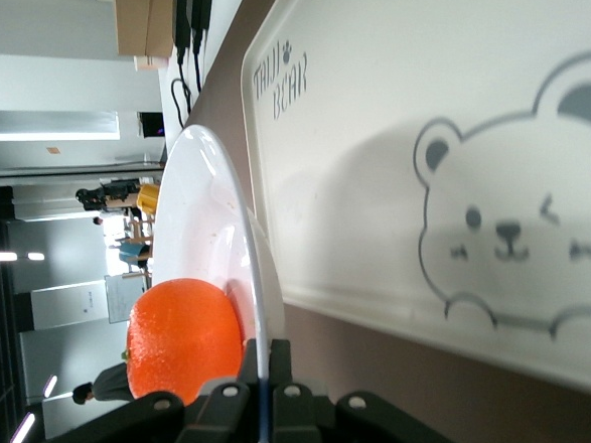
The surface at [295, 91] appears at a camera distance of 0.341 meters.
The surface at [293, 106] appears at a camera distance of 0.348 meters.
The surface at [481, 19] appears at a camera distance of 0.166 meters.
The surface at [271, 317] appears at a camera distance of 0.155 meters.
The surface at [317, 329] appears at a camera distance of 0.349 meters.
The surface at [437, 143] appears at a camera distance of 0.196 meters.
